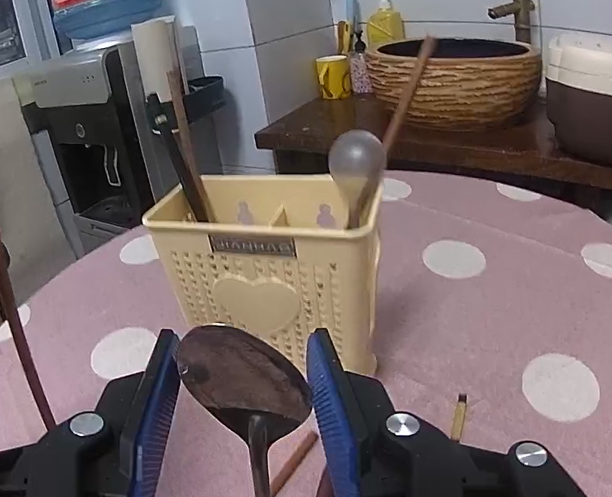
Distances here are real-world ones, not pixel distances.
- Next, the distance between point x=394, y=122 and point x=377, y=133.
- 588 mm
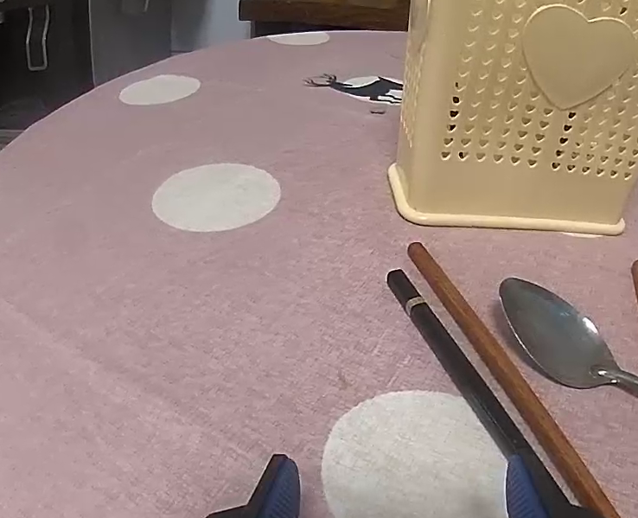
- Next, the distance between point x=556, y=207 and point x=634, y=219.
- 70 mm
